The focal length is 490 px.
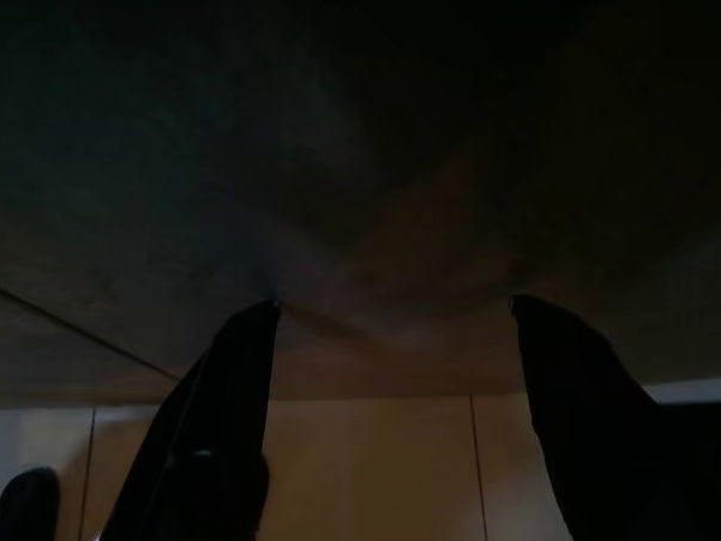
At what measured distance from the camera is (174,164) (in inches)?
2.55

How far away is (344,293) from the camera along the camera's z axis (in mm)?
111

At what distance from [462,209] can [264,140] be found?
3.2 cm

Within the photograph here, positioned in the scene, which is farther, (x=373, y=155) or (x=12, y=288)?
(x=12, y=288)

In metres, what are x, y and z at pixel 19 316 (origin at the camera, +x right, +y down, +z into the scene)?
(-0.089, 0.012, 0.125)

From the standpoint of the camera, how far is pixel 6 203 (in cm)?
7.3

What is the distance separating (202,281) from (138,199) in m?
0.034

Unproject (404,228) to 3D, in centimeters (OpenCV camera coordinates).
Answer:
(0.7, -0.7, 8.0)

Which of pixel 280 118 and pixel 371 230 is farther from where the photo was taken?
pixel 371 230

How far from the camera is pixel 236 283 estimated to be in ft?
0.345

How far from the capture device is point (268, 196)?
0.071 meters

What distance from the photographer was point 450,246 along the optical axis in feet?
0.288

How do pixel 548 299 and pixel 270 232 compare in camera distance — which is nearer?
pixel 270 232

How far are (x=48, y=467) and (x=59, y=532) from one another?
0.081m

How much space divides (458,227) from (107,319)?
3.89 inches

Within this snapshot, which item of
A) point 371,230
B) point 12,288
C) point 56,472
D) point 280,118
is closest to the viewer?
point 280,118

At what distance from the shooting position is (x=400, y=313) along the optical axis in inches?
4.96

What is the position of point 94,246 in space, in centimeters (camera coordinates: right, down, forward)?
(-4.8, -0.4, 8.6)

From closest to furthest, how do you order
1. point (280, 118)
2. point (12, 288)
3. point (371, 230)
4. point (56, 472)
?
point (280, 118), point (371, 230), point (12, 288), point (56, 472)

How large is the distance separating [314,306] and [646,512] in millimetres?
77

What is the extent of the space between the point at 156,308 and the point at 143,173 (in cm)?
6.3

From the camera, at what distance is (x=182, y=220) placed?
0.078 metres

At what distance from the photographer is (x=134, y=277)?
10.1 centimetres
